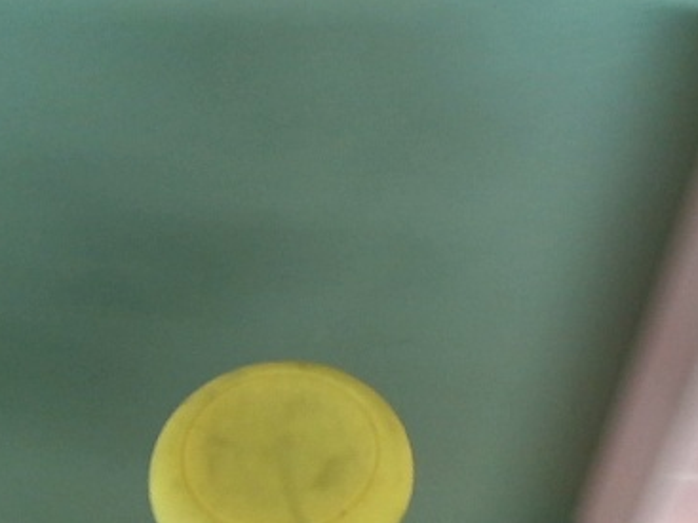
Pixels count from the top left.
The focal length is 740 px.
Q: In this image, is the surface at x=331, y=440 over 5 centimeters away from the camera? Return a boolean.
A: true
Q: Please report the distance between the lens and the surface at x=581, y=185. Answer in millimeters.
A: 381 millimeters
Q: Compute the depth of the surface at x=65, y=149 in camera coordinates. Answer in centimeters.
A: 41.2 centimeters
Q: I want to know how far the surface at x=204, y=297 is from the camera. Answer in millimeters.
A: 432 millimeters
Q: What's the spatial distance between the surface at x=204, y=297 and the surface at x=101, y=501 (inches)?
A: 7.0 inches
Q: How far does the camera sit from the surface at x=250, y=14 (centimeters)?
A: 37.6 centimeters
